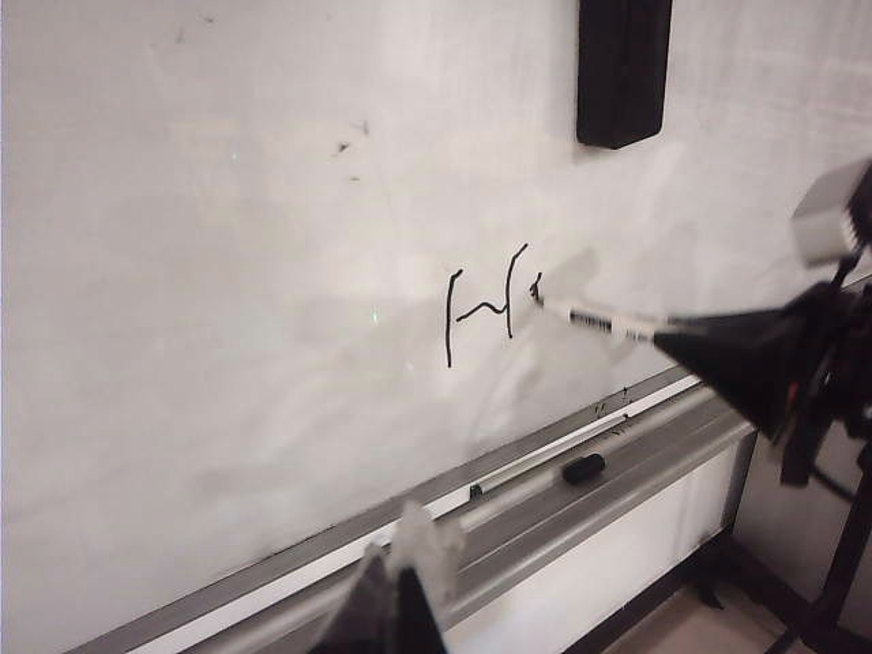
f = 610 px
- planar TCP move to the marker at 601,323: right: 10.8 cm / up: 0.2 cm
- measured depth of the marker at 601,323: 38.8 cm
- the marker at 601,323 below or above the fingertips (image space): above
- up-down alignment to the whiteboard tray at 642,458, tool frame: down: 14.8 cm
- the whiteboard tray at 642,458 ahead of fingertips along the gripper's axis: 25.5 cm
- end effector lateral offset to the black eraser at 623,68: right: 10.9 cm
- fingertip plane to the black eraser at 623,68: 22.5 cm
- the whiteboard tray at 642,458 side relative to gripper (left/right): right
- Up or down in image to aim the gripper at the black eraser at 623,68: up
